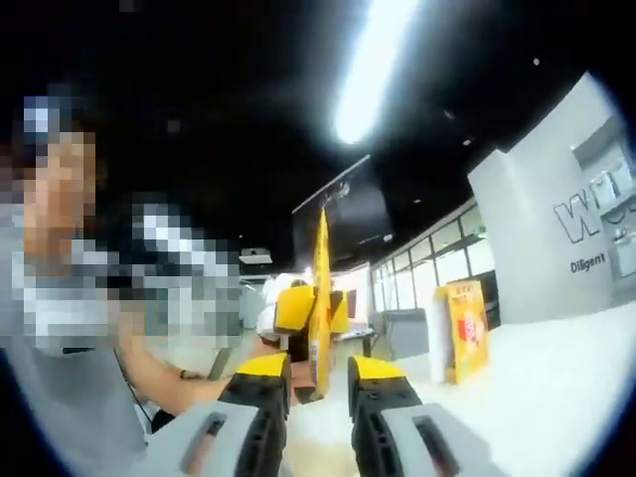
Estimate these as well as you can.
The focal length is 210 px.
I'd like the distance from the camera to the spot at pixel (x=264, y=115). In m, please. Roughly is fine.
1.66 metres.
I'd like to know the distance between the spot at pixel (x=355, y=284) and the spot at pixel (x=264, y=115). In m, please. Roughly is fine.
1.83 metres.
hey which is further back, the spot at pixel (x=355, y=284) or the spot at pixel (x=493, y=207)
The spot at pixel (x=493, y=207).
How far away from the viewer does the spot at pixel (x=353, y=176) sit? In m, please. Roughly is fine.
0.80 metres.
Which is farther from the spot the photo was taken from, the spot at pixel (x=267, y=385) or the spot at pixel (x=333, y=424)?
The spot at pixel (x=333, y=424).
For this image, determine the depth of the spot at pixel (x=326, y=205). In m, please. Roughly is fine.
0.93 metres.
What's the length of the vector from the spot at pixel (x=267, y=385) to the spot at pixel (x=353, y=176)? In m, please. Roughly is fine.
0.83 metres.
